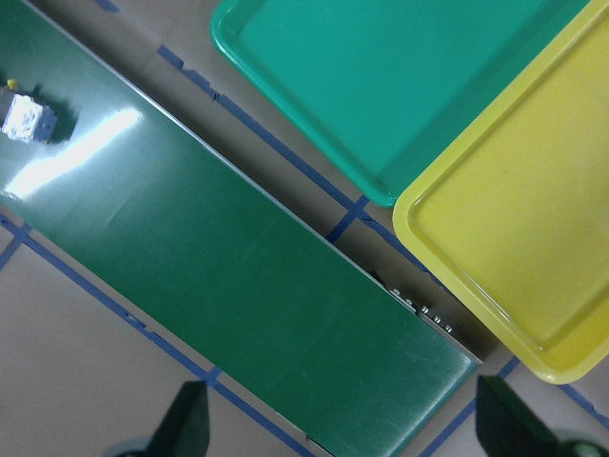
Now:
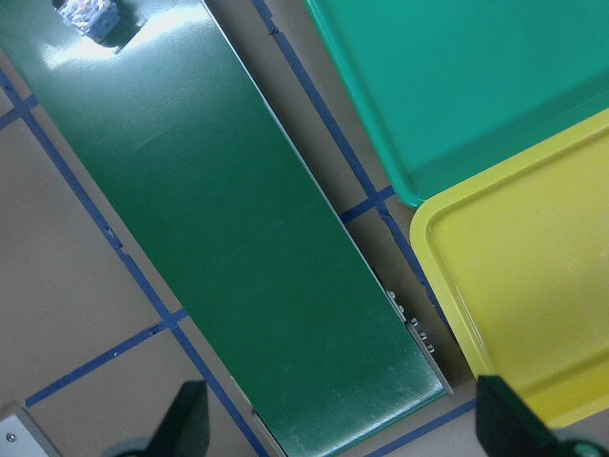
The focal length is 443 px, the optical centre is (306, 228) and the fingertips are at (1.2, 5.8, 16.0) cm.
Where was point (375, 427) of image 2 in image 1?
[423, 417]
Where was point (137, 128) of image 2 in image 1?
[101, 204]
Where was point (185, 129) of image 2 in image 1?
[143, 191]
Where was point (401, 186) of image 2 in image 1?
[371, 190]
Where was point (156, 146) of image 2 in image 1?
[123, 215]
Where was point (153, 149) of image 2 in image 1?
[122, 219]
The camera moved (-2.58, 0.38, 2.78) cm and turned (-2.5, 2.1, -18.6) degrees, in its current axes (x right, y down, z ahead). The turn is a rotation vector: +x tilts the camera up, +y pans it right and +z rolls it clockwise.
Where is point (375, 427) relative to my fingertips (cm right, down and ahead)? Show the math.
Same point in image 1: (423, 417)
Lens distortion: small
Without the rotation = (423, 417) rotated by (2.5, -2.1, 18.6) degrees = (343, 418)
Disparity in x = 343 - 375 = -32 px
Pixels from centre = 343 - 306 = 37 px
Depth = (focal length × move right - pixels from centre × move ahead) / disparity = (443 × (-2.58) - 37 × 2.78) / (-32) = (-1142.94 - 102.86) / (-32) = -1245.8 / (-32) = 38.9 cm
Right of the camera = (x - centre x) × depth / focal length = (375 - 306) × 38.9 / 443 = 6.1 cm
Down from the camera = (y - centre y) × depth / focal length = (427 - 228) × 38.9 / 443 = 17.5 cm
From the fingertips = (right, down, depth) - fingertips = (6.1, 17.5, 38.9) - (1.2, 5.8, 16.0) = (4.9, 11.7, 22.9) cm
If I closed now, would that point be between the fingertips? no
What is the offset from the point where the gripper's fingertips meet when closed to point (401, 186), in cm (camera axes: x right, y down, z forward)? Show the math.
Same point in image 1: (371, 190)
Lens distortion: small
Without the rotation = (371, 190) rotated by (2.5, -2.1, 18.6) degrees = (367, 191)
Disparity in x = 367 - 401 = -34 px
Pixels from centre = 367 - 306 = 61 px
Depth = (focal length × move right - pixels from centre × move ahead) / disparity = (443 × (-2.58) - 61 × 2.78) / (-34) = (-1142.94 - 169.58) / (-34) = -1312.52 / (-34) = 38.6 cm
Right of the camera = (x - centre x) × depth / focal length = (401 - 306) × 38.6 / 443 = 8.3 cm
Down from the camera = (y - centre y) × depth / focal length = (186 - 228) × 38.6 / 443 = -3.7 cm
From the fingertips = (right, down, depth) - fingertips = (8.3, -3.7, 38.6) - (1.2, 5.8, 16.0) = (7.1, -9.5, 22.6) cm
If I closed now, would that point be between the fingertips? no
